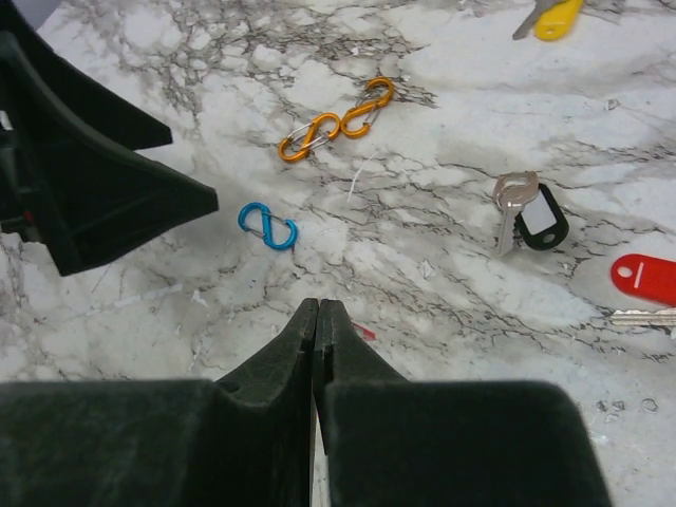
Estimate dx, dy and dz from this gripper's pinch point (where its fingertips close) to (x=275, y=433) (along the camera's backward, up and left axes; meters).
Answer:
(0.101, -0.002, 0.001)

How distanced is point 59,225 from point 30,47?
11.7cm

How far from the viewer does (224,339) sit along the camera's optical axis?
0.887ft

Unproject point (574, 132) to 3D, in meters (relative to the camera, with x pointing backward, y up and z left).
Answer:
(-0.242, 0.072, -0.137)

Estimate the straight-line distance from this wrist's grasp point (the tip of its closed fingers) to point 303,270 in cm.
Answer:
12.1

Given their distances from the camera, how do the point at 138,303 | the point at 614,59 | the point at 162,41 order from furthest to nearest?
1. the point at 162,41
2. the point at 138,303
3. the point at 614,59

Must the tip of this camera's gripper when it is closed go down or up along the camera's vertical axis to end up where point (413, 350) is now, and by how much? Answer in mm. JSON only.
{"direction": "down", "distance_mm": 34}

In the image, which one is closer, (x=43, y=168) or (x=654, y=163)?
(x=43, y=168)

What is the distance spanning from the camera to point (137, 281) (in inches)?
12.38

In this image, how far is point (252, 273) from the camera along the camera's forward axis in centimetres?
28.1

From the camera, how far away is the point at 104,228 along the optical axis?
7.94 inches

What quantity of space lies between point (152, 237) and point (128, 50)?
0.331 meters

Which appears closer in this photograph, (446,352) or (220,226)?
(446,352)

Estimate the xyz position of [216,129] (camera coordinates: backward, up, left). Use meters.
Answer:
(-0.347, 0.106, 0.104)

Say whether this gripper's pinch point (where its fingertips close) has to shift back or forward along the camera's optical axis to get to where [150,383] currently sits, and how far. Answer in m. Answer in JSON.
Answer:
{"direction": "back", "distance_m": 0.115}

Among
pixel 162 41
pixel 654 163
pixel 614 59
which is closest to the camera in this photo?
pixel 654 163

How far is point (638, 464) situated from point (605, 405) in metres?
0.025

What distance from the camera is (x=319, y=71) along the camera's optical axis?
0.330 metres

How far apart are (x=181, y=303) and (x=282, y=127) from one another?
152 mm

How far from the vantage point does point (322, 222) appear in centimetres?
27.8

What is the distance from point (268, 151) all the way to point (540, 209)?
19.6 centimetres

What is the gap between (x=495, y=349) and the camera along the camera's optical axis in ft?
0.701

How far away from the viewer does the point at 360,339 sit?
0.104 meters

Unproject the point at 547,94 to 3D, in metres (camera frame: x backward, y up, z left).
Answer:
(-0.256, 0.100, -0.129)

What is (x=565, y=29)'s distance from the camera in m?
0.265

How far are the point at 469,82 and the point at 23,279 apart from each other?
0.399 meters

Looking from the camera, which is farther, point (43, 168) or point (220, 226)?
point (220, 226)
